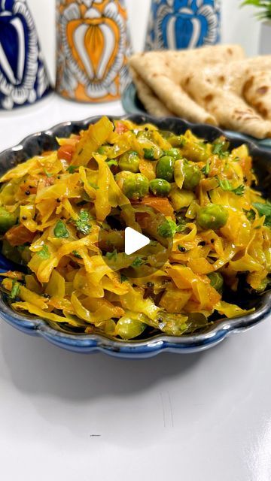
1. Kindly provide the distance between the chopped cilantro seen at <229, 186> and the spot at pixel <17, 347>.
0.108 metres
2. Kindly provide the distance between the spot at pixel <163, 273> and the green pea seen at <212, 216>.
0.030 metres
3. Kindly provide the distance between the spot at pixel <111, 213> and the spot at pixel <103, 175>.
0.015 metres
4. Estimate how far from the lens the chopped cilantro seen at <229, 186> is.
0.278 metres
